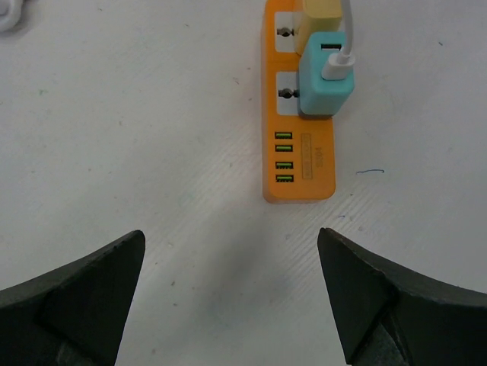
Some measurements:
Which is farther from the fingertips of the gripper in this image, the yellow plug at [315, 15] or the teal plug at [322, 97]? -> The yellow plug
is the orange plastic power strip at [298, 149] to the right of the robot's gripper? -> Yep
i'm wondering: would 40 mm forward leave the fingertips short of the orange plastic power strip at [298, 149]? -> Yep
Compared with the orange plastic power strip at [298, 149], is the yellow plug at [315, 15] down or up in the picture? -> Up
